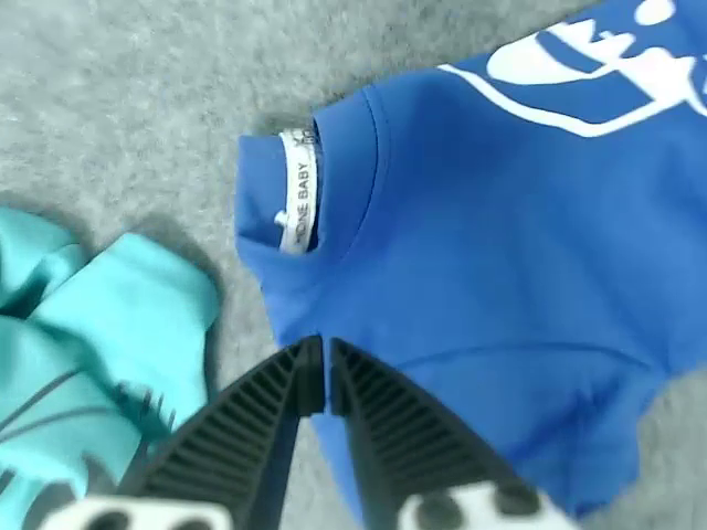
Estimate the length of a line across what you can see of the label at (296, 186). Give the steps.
Physical size ≈ 4.8 cm
Edge pixels: (293, 253), (300, 130)
Size in the image = sqrt((300 - 293)^2 + (253 - 130)^2) = 123 px
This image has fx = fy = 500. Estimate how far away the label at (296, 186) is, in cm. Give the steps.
Depth = focal length * physical size / size in the image = 500 * 4.8 / 123 = 19.5 cm
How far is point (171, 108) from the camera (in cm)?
21.2
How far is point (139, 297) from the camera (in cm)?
19.5
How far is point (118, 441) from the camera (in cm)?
19.2
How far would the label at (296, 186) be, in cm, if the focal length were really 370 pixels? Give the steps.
Depth = focal length * physical size / size in the image = 370 * 4.8 / 123 = 14.4 cm
